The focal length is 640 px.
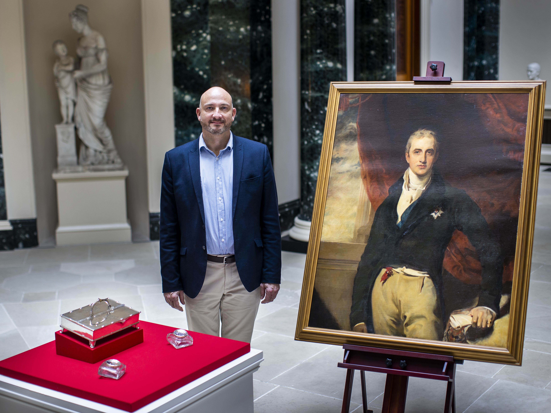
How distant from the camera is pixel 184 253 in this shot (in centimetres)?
302

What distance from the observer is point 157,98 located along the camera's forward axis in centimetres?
751

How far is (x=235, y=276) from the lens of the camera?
307 cm

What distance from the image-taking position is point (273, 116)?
7.89 m

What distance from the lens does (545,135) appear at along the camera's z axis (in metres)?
13.7

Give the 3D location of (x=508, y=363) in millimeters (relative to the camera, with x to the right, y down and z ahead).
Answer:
(872, 589, 2390)

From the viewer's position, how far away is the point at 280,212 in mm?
7947

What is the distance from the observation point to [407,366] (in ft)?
8.33

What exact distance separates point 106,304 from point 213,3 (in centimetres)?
541

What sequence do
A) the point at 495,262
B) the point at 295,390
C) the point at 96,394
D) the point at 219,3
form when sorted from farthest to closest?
the point at 219,3 > the point at 295,390 > the point at 495,262 > the point at 96,394

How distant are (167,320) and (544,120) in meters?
12.3

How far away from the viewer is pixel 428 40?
9.87 m

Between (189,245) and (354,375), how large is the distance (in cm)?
121

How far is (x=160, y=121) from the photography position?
7558mm

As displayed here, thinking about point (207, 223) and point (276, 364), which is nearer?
point (207, 223)

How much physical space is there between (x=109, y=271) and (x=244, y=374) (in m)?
4.48

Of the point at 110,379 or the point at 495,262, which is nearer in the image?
the point at 110,379

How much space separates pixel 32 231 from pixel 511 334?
641cm

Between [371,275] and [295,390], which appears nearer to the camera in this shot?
[371,275]

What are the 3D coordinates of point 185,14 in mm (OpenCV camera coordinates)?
(-1026, -2198, 7261)

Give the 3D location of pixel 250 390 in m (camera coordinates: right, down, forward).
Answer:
(-0.10, 0.71, 2.43)

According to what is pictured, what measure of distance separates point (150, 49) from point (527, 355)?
5.24m

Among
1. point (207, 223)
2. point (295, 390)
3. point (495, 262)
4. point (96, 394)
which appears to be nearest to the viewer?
point (96, 394)
